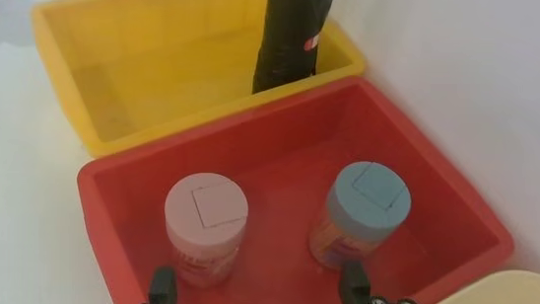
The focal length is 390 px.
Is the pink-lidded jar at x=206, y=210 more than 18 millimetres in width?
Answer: Yes
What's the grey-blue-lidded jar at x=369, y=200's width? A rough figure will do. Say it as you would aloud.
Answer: Forty-seven millimetres
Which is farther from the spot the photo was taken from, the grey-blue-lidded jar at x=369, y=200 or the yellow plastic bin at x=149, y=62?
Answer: The yellow plastic bin
